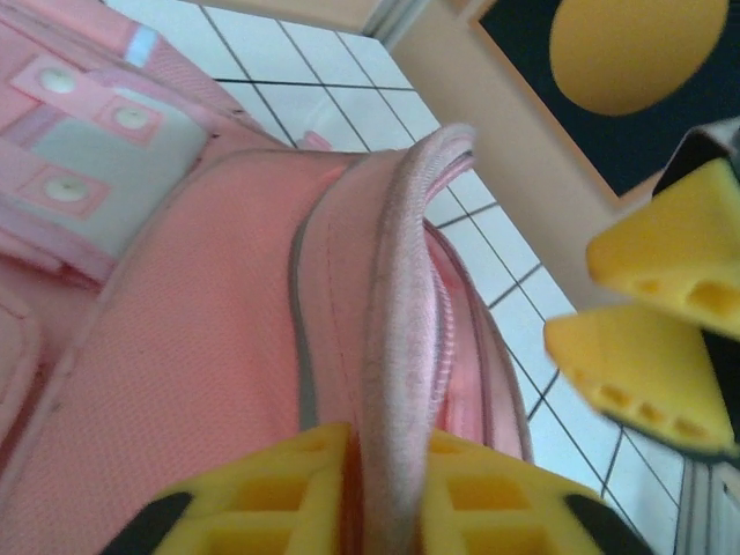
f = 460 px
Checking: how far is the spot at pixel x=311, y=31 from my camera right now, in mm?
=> 549 mm
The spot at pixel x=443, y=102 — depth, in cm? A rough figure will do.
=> 68 cm
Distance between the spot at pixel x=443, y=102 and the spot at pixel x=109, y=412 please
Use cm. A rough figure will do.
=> 65 cm
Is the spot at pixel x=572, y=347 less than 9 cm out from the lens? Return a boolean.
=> false
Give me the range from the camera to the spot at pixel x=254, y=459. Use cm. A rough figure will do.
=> 7 cm
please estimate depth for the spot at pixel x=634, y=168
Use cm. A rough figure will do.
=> 57 cm
